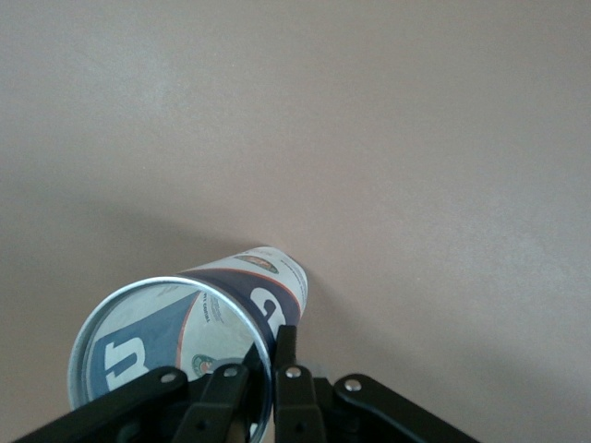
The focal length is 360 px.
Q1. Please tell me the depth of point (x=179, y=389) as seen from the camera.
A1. 10.8 cm.

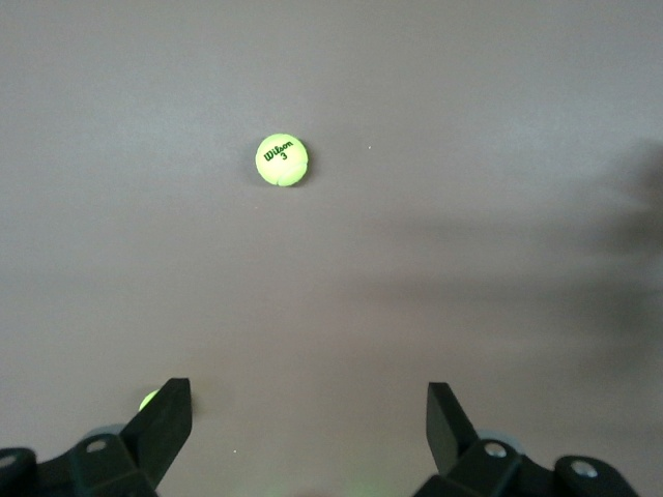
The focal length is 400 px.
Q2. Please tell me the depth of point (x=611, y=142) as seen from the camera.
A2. 57.2 cm.

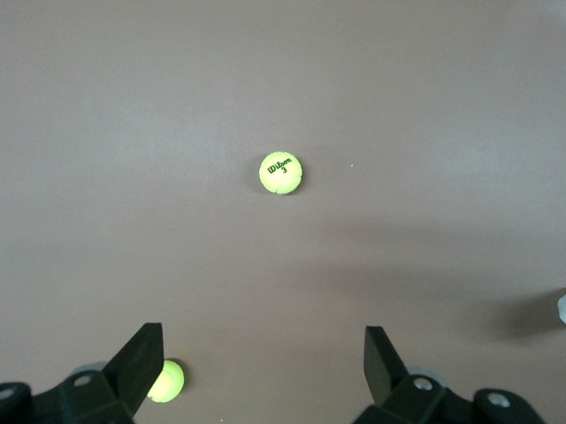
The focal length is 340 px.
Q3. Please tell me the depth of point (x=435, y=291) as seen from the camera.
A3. 61.1 cm.

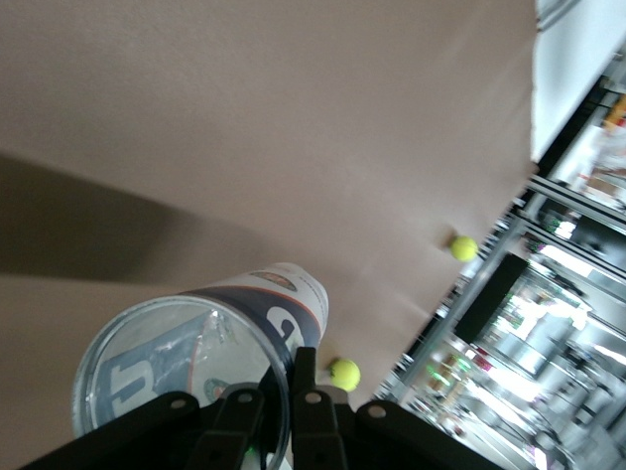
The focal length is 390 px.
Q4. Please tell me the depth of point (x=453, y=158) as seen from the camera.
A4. 71.8 cm.

